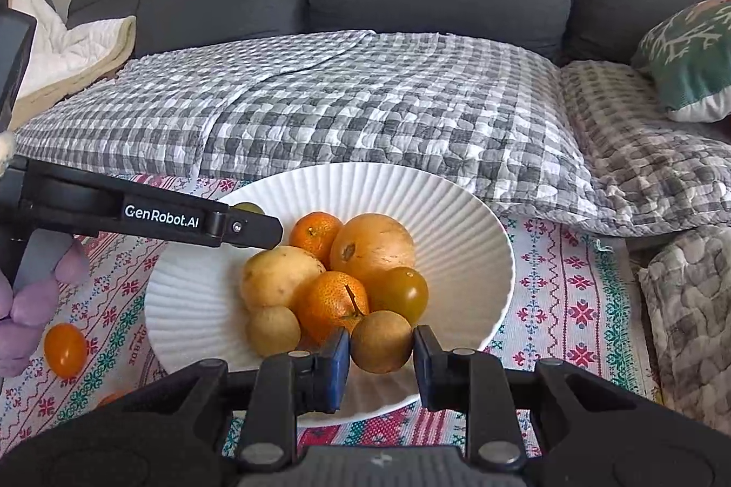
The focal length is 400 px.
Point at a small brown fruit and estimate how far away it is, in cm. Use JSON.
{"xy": [381, 342], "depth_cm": 13.2}
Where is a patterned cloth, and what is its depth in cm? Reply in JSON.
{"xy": [562, 292], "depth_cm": 23.1}
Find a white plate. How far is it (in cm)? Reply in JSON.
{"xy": [454, 222], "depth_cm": 25.2}
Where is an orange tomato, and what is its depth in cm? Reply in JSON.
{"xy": [65, 350], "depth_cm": 19.2}
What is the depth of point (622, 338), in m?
0.203
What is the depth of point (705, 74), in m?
0.250
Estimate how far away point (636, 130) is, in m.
0.327
